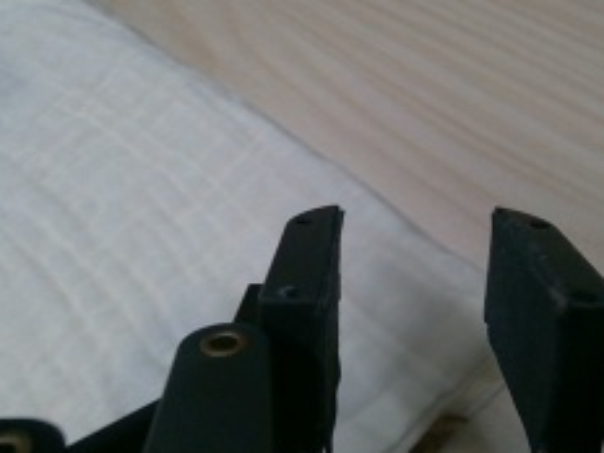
The real-world distance between the surface at [516, 37] and the surface at [191, 193] is approximately 11.5 centimeters.
Out of the surface at [191, 193] and the surface at [279, 334], the one further from the camera is the surface at [191, 193].
The Euclidean distance from the surface at [597, 22] to the surface at [279, 334] measures 16.3 centimeters.
